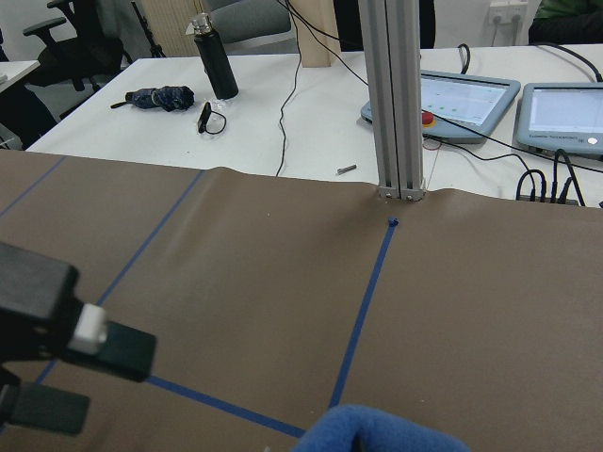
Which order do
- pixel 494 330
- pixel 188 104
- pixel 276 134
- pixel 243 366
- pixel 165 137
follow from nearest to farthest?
pixel 494 330 → pixel 243 366 → pixel 276 134 → pixel 165 137 → pixel 188 104

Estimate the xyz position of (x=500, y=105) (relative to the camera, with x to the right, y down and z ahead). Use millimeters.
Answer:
(418, -251, 920)

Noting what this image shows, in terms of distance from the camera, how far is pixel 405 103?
558mm

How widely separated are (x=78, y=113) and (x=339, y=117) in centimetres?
90.6

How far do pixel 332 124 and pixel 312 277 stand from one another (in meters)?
0.553

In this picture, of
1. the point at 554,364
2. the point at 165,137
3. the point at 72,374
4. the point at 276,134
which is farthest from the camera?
the point at 165,137

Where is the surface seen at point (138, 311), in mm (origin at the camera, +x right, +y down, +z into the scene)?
(-243, 128, 644)

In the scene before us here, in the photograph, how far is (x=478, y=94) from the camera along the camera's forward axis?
966mm

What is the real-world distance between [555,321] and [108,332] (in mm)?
480

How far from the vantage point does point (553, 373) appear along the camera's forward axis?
45.8cm

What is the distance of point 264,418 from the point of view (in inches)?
19.35

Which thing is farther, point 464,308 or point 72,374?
point 72,374

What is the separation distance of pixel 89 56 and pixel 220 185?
8.062 ft

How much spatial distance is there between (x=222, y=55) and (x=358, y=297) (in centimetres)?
89.5

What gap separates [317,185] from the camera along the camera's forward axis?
0.753 meters

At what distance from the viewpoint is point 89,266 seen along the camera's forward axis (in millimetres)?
737

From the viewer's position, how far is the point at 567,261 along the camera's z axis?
0.547 meters

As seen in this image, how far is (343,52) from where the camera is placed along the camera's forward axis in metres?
1.336

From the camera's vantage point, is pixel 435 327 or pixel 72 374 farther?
pixel 72 374

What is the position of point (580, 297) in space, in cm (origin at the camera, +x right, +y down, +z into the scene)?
(32.7, 8.5, 51.0)

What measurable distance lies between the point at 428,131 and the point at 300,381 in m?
0.620

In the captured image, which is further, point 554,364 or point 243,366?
point 243,366

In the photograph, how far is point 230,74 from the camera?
1.245m
